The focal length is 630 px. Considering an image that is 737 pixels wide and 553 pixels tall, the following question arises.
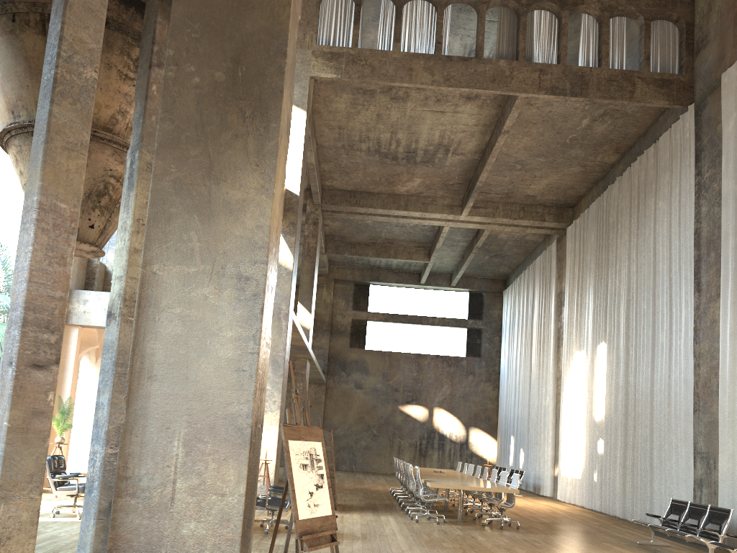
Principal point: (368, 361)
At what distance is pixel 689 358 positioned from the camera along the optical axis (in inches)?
483

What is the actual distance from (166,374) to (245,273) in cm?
110

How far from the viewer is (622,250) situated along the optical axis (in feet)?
51.9

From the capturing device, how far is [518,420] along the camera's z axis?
24592mm

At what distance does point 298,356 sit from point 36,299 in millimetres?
14828

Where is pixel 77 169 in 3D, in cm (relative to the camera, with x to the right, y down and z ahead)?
(-228, -151, 496)

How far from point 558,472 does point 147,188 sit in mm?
15975

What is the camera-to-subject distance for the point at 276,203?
576cm

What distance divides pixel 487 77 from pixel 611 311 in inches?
265

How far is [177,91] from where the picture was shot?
568 centimetres

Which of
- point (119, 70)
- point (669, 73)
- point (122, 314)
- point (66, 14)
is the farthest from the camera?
point (669, 73)

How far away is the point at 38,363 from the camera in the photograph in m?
4.71

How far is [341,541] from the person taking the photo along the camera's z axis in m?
9.01

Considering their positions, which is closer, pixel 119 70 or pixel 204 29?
pixel 204 29

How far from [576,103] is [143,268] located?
12.2m

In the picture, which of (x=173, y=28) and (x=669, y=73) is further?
(x=669, y=73)

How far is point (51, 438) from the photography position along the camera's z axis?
1251 cm

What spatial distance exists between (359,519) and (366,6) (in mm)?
14440

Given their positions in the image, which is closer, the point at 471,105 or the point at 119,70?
the point at 119,70

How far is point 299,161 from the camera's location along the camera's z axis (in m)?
12.8

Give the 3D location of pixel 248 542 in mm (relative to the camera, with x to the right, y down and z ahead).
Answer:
(-1060, 1596, 5595)

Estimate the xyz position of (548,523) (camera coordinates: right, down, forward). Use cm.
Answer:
(375, 337, 1317)

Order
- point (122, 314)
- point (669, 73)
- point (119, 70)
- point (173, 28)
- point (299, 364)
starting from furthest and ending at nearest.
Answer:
point (299, 364)
point (669, 73)
point (119, 70)
point (122, 314)
point (173, 28)
